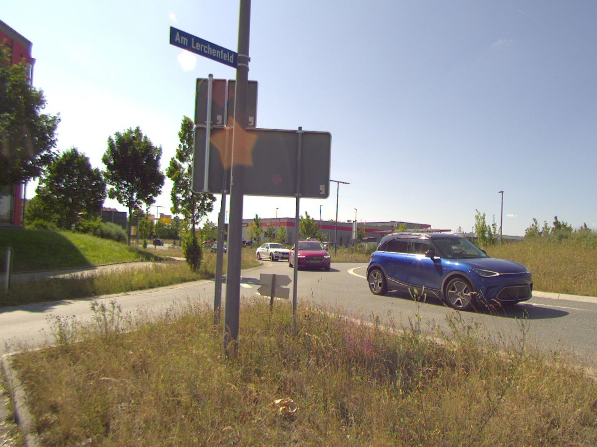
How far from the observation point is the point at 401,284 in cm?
1019

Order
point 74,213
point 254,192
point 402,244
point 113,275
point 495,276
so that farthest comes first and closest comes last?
point 74,213 → point 113,275 → point 402,244 → point 495,276 → point 254,192

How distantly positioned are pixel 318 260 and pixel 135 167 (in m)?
13.9

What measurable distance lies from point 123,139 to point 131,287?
1842cm

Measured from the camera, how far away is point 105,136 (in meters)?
27.4

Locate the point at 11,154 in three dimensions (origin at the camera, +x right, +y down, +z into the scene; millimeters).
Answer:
(-9691, -2254, 14386)

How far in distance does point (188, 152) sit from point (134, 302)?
4549 millimetres

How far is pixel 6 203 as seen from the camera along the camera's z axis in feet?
79.8

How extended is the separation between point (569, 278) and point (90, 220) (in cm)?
3720

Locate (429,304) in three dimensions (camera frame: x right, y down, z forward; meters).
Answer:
(2.82, 1.68, 8.85)

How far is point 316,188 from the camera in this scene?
576 cm

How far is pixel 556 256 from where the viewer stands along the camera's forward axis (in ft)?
49.2

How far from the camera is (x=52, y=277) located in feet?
38.2

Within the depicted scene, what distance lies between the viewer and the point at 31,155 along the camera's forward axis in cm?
1545

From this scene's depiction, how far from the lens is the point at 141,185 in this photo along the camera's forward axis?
27234 mm

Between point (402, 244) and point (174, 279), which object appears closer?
point (402, 244)

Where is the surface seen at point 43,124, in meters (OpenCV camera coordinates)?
(-9.25, -3.45, 15.43)

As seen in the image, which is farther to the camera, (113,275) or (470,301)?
(113,275)

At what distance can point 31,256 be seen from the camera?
52.8 ft

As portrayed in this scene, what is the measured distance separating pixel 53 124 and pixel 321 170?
1478 centimetres

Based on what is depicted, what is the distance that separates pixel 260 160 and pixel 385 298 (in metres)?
5.32

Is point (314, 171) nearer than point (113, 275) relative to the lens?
Yes

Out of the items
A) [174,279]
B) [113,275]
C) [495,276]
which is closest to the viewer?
[495,276]
